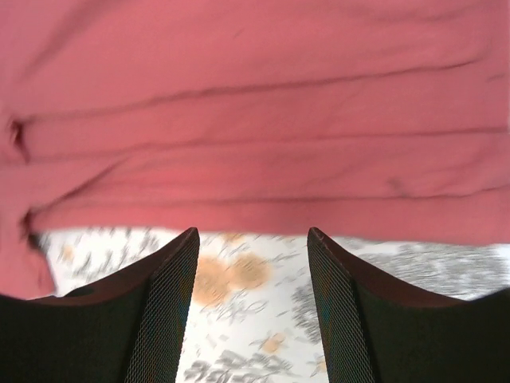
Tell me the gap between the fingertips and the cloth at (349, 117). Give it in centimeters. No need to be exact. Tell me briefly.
Around 12 centimetres, I'd say.
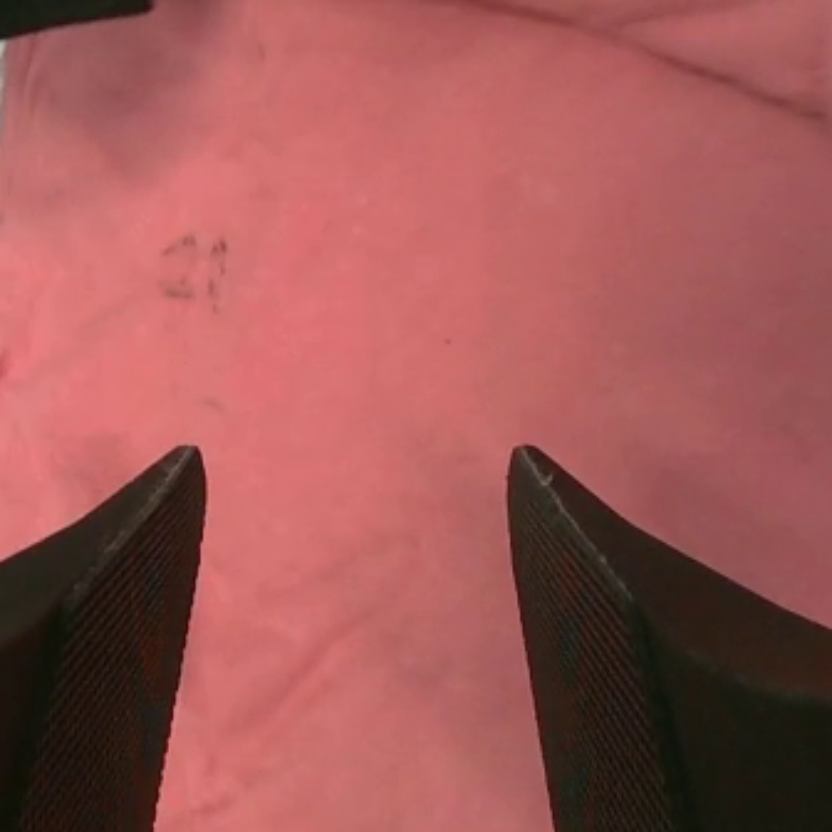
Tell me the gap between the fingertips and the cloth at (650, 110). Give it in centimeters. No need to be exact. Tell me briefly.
Around 12 centimetres, I'd say.
